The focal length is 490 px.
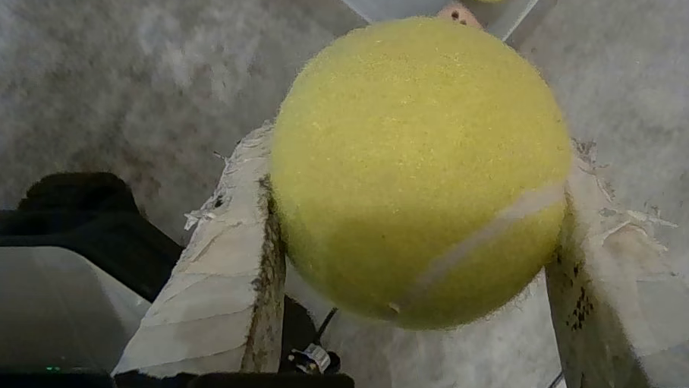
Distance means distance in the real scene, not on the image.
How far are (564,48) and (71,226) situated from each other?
0.488 m

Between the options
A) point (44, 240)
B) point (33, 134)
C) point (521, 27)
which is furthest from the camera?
point (33, 134)

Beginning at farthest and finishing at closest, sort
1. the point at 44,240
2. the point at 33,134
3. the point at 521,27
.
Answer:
the point at 33,134 → the point at 521,27 → the point at 44,240

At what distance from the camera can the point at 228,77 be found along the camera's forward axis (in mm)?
545

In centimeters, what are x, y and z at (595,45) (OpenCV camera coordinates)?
(26.7, -15.9, 49.9)

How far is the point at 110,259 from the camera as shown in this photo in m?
0.347

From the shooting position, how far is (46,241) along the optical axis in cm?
33.5

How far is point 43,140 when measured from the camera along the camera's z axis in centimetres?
58.4

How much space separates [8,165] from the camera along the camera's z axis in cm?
59.7

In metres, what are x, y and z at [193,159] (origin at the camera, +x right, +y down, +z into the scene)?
(-0.175, -0.040, 0.574)

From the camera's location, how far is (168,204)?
1.940ft

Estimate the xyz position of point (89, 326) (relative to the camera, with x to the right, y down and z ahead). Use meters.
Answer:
(-0.175, 0.091, 0.348)

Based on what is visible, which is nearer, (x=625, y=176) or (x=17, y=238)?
(x=17, y=238)

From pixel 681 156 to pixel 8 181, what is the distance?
0.785 metres

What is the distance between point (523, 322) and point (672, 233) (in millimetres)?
203

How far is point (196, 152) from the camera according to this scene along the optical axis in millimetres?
572

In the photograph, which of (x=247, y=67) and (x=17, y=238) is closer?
(x=17, y=238)

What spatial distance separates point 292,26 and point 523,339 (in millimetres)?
464

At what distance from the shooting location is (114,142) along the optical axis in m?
0.577

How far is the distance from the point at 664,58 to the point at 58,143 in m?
0.689

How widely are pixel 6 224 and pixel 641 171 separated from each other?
0.602 m

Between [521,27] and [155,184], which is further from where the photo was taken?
[155,184]

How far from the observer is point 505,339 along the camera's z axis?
0.609 metres
